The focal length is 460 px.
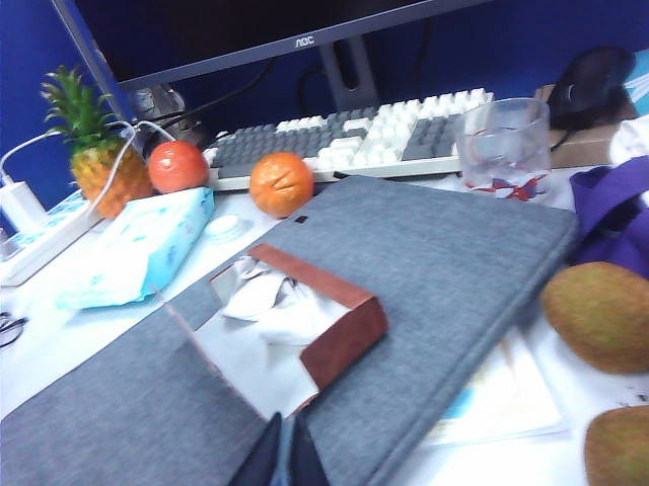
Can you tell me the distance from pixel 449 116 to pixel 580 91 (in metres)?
0.140

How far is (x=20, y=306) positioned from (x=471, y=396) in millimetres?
562

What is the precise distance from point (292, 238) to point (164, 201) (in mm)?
245

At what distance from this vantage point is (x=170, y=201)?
1.969 feet

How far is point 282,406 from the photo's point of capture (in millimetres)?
280

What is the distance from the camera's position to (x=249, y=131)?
0.735 metres

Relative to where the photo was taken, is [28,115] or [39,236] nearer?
[39,236]

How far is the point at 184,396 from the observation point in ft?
1.069

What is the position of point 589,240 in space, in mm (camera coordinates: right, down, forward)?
(188, -1, 336)

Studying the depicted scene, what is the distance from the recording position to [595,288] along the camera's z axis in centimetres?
25.8

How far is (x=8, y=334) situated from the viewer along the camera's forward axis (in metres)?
0.523

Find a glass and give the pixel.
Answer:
(499, 144)

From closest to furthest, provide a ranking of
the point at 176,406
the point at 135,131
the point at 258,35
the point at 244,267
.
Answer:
the point at 176,406, the point at 244,267, the point at 258,35, the point at 135,131

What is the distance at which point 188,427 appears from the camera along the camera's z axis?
300 mm

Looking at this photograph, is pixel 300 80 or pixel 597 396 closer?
pixel 597 396

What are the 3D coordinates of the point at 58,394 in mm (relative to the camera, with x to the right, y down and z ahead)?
(-217, 122, 369)

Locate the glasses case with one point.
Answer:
[341, 324]

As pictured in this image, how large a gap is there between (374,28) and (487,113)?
0.154 metres

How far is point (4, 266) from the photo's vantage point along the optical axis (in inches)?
24.95
